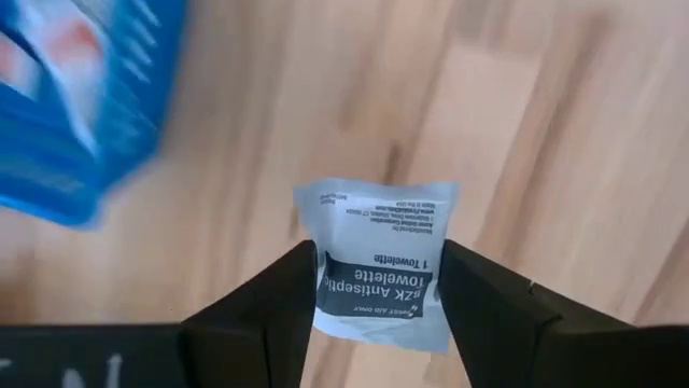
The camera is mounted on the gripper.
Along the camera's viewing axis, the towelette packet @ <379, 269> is 10.4 centimetres out.
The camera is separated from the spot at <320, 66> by 15.5 centimetres.
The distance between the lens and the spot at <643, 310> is 17.8 centimetres.
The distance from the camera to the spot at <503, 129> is 15.8 centimetres.
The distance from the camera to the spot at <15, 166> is 13.1 centimetres.
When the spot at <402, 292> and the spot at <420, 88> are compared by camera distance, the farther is the spot at <420, 88>.
